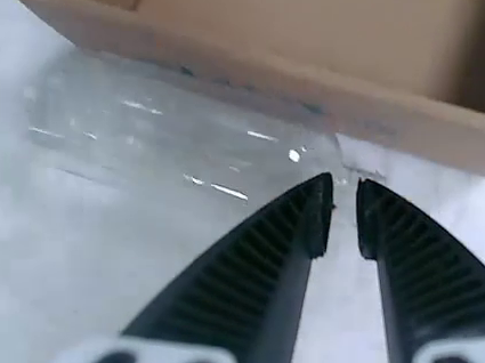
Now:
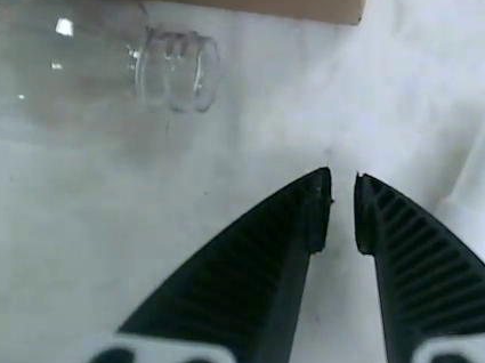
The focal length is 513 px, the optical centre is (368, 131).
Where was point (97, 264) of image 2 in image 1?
hidden
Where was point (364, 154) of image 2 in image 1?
hidden
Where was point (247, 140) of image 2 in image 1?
hidden
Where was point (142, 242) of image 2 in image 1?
hidden
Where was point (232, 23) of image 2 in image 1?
[386, 160]
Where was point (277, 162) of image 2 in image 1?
hidden
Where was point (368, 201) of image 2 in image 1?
on the gripper
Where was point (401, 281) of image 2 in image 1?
on the gripper
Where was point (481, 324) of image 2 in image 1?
on the gripper
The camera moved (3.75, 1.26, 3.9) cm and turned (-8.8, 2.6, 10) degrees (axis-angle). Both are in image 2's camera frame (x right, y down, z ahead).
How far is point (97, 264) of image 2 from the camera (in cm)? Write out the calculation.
Match in image 1: hidden, so can't triangulate
Estimated depth ~ 14.1 cm
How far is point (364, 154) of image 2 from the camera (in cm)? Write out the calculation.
Match in image 1: hidden, so can't triangulate
Estimated depth ~ 14.3 cm
